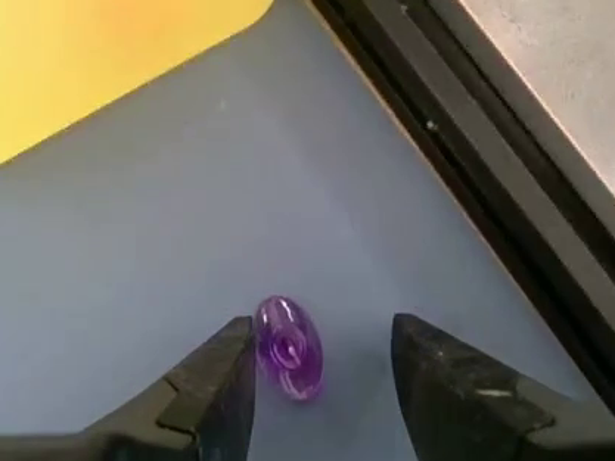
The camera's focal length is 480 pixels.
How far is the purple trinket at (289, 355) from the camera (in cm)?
11.1
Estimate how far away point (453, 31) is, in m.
0.114
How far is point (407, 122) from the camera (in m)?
0.125
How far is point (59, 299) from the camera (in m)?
0.117
